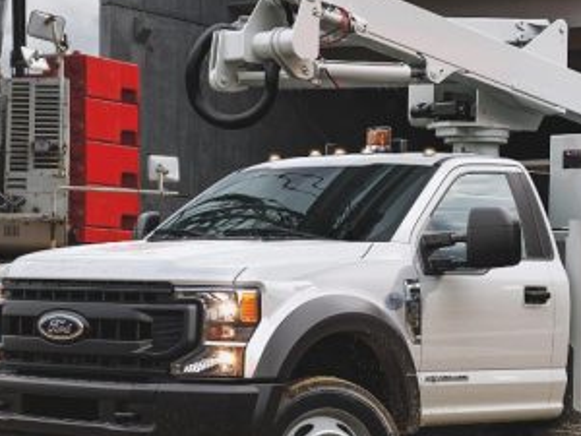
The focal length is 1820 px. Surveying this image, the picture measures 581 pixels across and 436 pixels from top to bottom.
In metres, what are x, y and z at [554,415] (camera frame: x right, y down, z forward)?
(1.54, 1.15, 10.53)

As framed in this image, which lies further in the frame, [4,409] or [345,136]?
[345,136]

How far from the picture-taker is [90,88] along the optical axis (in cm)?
1646

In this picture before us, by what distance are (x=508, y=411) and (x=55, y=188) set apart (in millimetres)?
7118

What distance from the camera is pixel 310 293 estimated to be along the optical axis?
9.33 metres

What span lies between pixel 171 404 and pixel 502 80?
12.7 feet

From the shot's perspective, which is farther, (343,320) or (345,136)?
(345,136)

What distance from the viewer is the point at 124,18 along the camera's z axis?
25.9 meters

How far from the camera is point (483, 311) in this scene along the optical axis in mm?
10144

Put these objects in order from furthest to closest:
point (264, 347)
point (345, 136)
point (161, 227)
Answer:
point (345, 136), point (161, 227), point (264, 347)

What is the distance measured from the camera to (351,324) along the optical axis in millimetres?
9407

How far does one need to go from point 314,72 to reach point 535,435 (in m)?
2.56

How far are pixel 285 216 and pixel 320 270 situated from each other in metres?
1.03

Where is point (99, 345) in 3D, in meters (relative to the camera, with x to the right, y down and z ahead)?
(-0.97, 0.65, 9.43)

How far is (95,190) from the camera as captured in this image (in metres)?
16.4

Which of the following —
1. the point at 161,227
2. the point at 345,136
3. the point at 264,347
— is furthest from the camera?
the point at 345,136

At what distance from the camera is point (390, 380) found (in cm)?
970

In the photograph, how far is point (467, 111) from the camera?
472 inches

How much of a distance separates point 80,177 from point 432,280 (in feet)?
22.9

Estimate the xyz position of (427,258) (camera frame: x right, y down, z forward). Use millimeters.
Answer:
(751, 224, 10005)

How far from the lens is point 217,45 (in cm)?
1142

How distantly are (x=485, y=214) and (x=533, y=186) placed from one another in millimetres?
1141
